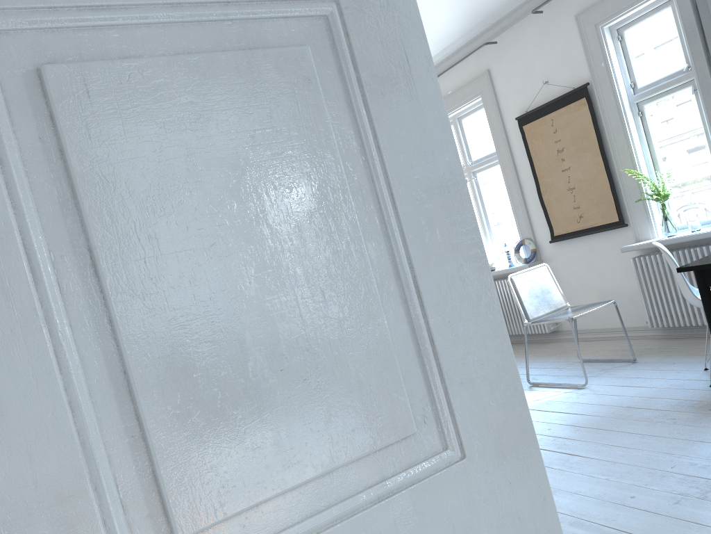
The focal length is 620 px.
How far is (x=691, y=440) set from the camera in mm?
2756

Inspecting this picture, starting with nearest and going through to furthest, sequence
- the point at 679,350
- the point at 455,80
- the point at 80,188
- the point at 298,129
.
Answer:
the point at 80,188 → the point at 298,129 → the point at 679,350 → the point at 455,80

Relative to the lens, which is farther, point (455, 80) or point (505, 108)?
point (455, 80)

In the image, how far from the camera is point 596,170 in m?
4.81

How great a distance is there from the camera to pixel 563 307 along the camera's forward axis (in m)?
4.51

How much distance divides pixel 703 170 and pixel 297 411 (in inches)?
175

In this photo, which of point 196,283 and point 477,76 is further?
point 477,76

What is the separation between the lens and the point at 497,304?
0.84 metres

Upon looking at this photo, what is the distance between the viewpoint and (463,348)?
81 centimetres

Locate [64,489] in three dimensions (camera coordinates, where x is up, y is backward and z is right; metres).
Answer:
(-0.20, -0.57, -0.27)

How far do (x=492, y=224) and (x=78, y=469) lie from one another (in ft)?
19.3

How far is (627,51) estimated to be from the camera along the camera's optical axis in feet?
14.8

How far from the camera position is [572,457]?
2.93 metres

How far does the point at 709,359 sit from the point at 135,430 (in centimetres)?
382

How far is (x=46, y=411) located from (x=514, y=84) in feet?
17.6

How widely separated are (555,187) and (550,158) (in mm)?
248

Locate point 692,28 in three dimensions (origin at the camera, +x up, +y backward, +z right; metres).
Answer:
(0.71, -1.76, 0.97)

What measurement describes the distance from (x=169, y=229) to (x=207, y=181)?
0.07m

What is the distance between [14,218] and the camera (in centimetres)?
58

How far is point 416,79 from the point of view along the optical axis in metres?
0.82

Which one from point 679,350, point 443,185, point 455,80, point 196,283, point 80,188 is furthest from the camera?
point 455,80

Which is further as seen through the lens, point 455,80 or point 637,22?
point 455,80

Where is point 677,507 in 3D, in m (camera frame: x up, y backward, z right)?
(-0.83, -2.23, 1.17)
